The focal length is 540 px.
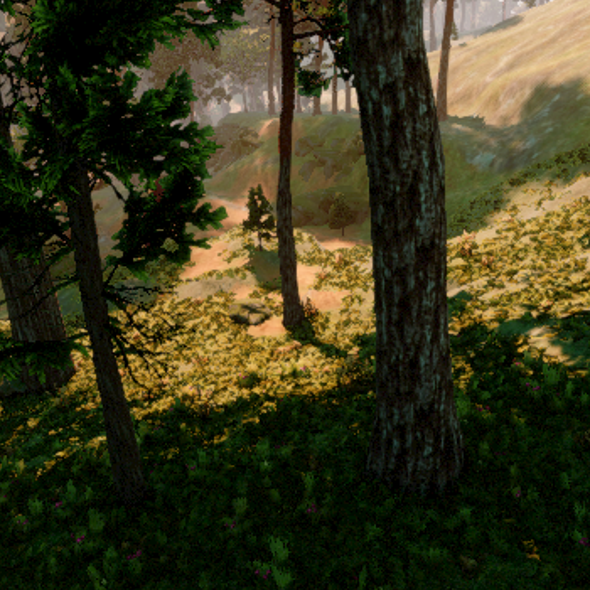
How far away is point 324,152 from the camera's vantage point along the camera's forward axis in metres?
51.4

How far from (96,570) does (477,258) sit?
48.4 ft

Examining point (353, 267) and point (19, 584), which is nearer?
point (19, 584)

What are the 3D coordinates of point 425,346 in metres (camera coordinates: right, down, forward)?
(1.59, 0.57, 6.93)

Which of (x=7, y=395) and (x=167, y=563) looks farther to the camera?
(x=7, y=395)

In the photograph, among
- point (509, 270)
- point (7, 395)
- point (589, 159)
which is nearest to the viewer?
point (509, 270)

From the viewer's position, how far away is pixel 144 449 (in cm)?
1087

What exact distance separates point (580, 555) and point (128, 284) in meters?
25.7

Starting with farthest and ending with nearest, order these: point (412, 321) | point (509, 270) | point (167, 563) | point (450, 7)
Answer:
point (450, 7)
point (509, 270)
point (167, 563)
point (412, 321)

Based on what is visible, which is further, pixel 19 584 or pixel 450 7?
pixel 450 7

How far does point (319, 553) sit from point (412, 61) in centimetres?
584

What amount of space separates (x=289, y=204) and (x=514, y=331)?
9.02 m

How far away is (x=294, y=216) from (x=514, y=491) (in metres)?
41.5

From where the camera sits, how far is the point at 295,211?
47.4 metres

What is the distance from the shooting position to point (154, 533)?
8250 millimetres

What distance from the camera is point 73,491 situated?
9.19 m

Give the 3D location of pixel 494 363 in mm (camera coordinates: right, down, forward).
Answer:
(3898, 1239, 11213)

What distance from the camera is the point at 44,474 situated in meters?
11.2

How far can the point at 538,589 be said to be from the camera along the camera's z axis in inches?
233

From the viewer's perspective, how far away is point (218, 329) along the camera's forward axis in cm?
2151

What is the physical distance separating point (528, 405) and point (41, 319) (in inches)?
680

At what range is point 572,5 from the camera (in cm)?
5987

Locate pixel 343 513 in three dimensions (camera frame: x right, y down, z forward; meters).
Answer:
(0.60, 2.77, 7.63)
